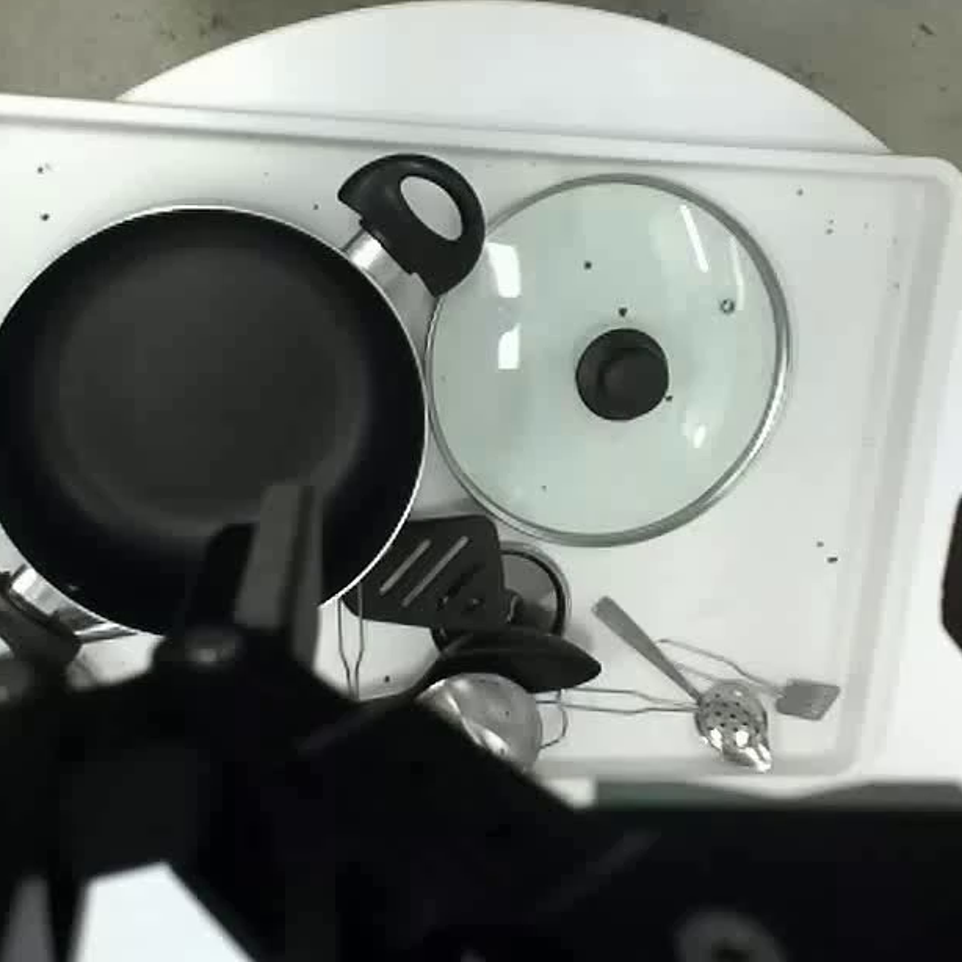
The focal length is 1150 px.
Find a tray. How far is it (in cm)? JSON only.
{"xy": [865, 461], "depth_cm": 80.5}
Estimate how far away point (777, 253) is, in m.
0.760
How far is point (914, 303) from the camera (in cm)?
77.9
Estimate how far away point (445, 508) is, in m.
0.769
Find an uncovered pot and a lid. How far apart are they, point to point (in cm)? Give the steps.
Uncovered pot: pixel (199, 405), depth ≈ 73.9 cm
Lid: pixel (608, 361), depth ≈ 74.5 cm
Gap across the image ≈ 26.5 cm
Depth gap = 74.5 - 73.9 = 0.6 cm
Distance = √(gap across the image² + depth gap²) = √(26.5² + 0.6²) = 26.5 cm
